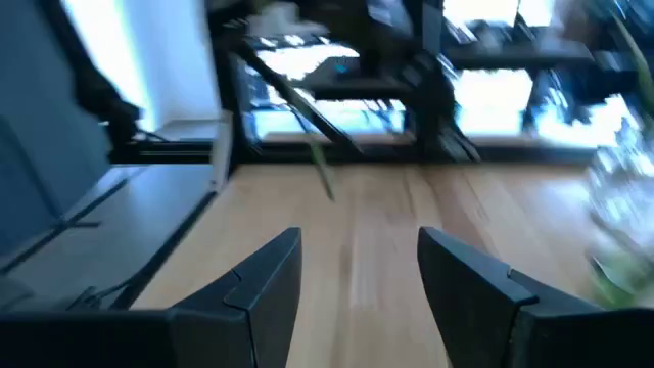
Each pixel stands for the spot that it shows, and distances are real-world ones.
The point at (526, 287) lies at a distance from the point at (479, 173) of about 22.2 inches.
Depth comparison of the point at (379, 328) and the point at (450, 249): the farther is the point at (379, 328).
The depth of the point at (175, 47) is 124.2 inches.
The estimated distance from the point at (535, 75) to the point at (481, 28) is 10.0 inches.
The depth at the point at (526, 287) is 2.6 inches.
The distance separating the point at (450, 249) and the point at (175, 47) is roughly 145.1 inches.
